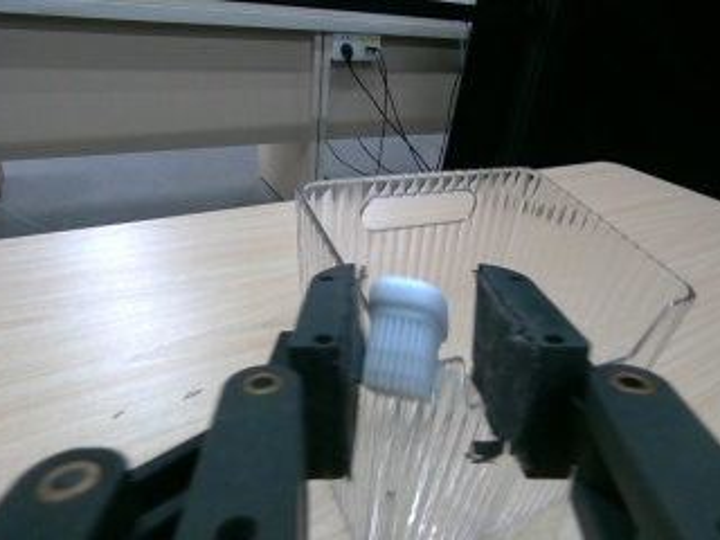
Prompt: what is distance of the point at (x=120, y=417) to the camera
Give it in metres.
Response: roughly 0.23 metres

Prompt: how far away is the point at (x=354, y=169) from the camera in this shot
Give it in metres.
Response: roughly 2.40 metres

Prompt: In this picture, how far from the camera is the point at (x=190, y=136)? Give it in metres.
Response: roughly 1.65 metres

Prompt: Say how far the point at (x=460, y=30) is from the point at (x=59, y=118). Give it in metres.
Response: roughly 1.37 metres

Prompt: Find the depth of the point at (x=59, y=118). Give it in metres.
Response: roughly 1.45 metres

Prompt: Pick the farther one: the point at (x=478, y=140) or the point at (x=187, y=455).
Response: the point at (x=478, y=140)

